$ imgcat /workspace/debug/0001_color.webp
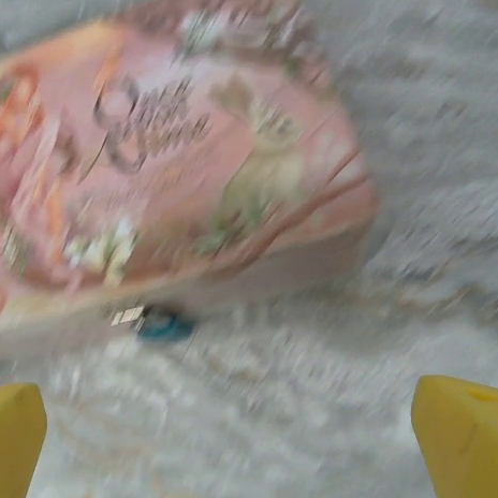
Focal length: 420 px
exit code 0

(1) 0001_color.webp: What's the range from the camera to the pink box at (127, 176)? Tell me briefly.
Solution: Close to 20.9 centimeters.
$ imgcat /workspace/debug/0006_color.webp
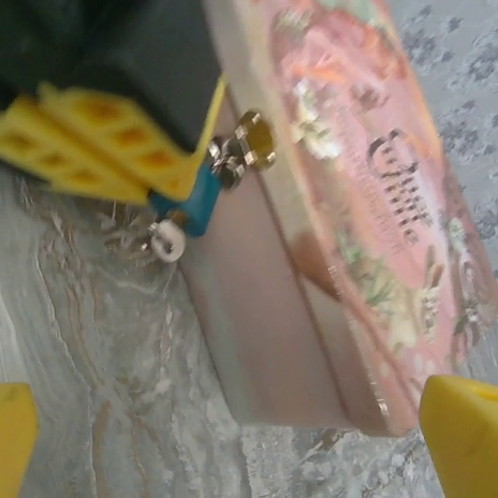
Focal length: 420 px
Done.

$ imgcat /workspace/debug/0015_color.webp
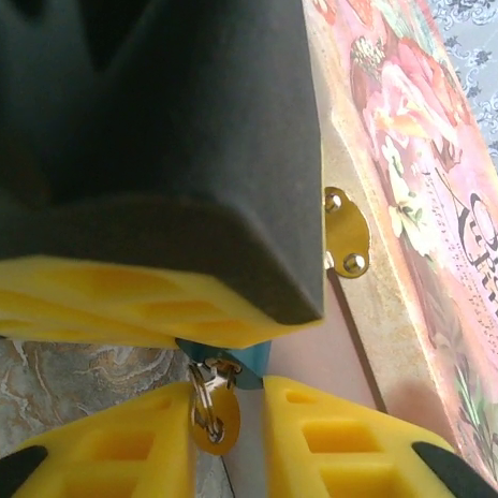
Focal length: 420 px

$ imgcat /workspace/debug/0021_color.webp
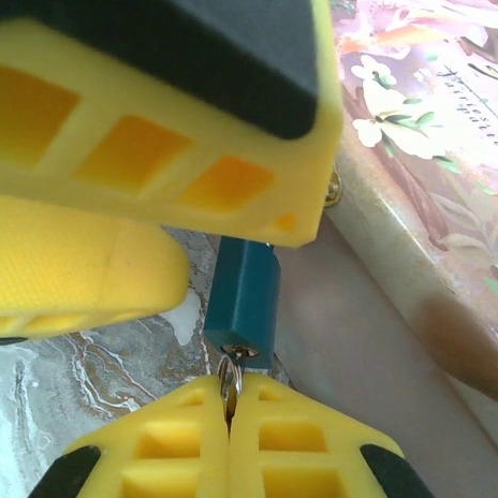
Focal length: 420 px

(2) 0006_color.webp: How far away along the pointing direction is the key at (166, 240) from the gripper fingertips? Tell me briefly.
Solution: Something like 5.8 centimeters.
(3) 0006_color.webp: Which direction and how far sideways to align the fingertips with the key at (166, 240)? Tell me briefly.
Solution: Looks like 2.0 centimeters to the left.
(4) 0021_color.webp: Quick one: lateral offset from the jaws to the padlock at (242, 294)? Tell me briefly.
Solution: Estimate: 0.3 centimeters to the right.
